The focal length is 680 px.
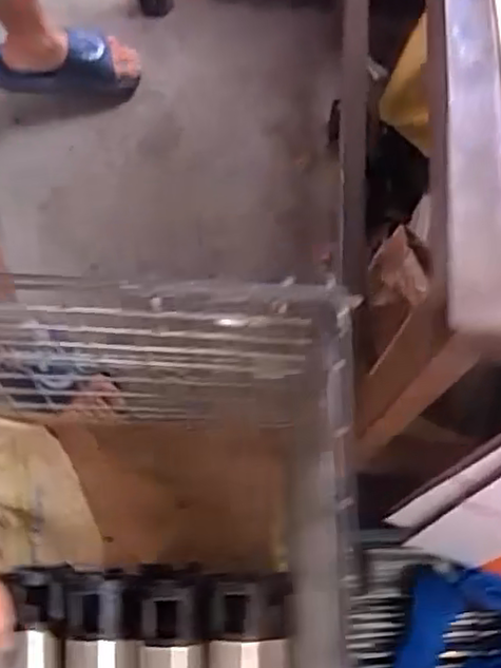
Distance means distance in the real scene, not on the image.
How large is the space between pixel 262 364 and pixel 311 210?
640mm

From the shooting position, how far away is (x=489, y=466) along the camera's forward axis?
26.03 inches

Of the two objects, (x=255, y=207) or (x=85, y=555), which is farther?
(x=255, y=207)

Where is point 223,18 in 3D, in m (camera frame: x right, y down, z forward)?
(-0.056, -0.645, 1.457)

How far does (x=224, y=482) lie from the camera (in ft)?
2.97

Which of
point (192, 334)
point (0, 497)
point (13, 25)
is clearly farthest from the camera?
point (13, 25)

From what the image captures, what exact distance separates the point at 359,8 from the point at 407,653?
103.8 centimetres

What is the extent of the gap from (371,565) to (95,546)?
39.7cm

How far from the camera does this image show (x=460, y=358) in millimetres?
502

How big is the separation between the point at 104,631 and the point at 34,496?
0.31 metres

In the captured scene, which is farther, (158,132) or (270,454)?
(158,132)

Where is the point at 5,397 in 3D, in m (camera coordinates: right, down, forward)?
(-0.320, 0.084, 0.891)

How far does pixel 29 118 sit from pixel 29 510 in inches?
30.91

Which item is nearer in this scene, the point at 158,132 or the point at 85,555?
the point at 85,555

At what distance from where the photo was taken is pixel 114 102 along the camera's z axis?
4.596 ft

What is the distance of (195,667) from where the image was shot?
66.5 cm

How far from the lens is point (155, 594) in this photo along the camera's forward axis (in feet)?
2.25

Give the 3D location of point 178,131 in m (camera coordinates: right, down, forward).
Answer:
(-0.139, -0.391, 1.361)

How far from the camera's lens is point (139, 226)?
1.25 metres

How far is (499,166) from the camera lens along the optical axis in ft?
1.61

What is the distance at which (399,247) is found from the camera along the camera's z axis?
100.8cm

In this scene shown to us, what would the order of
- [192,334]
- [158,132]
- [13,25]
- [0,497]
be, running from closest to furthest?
[192,334]
[0,497]
[13,25]
[158,132]

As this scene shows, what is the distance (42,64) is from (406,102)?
68.7 cm
